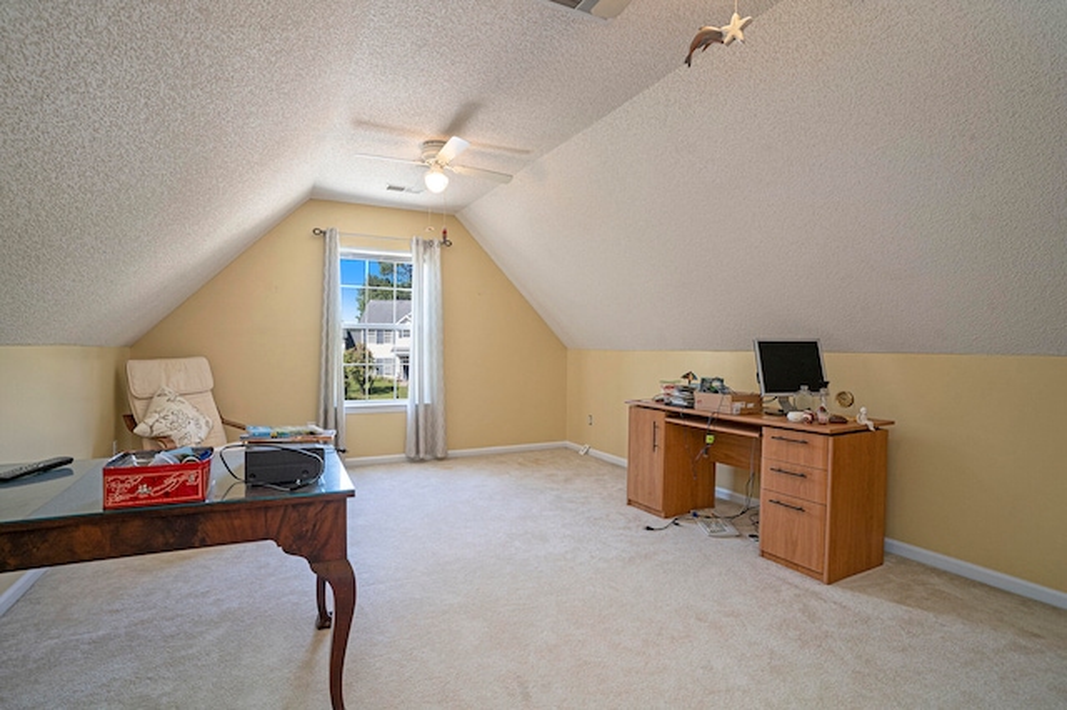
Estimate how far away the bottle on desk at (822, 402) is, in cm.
302.0
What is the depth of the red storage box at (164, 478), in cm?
150.3
